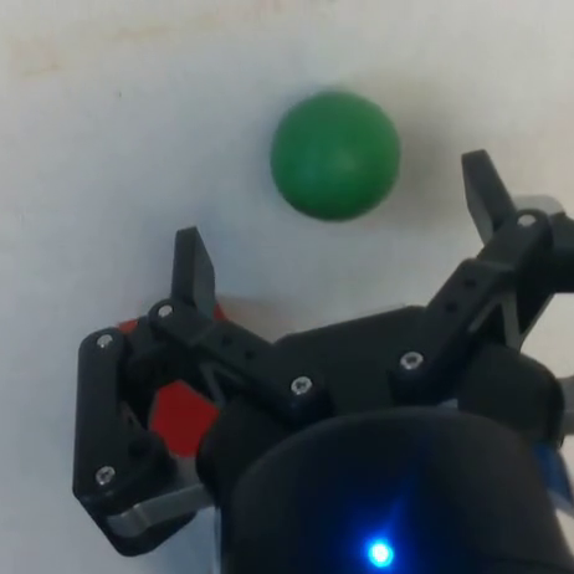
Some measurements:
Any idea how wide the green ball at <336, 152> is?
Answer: It's about 4.2cm across.
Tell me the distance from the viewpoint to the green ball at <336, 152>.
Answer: The depth is 24.0cm.
